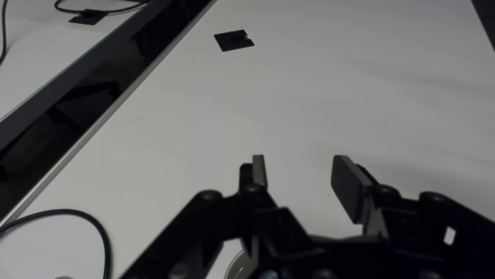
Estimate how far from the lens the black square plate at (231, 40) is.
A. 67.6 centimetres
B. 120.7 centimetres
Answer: A. 67.6 centimetres
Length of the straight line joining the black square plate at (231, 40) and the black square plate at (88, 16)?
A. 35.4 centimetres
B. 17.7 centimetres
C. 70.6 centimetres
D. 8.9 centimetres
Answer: A. 35.4 centimetres
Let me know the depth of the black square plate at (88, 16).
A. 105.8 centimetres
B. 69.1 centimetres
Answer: B. 69.1 centimetres
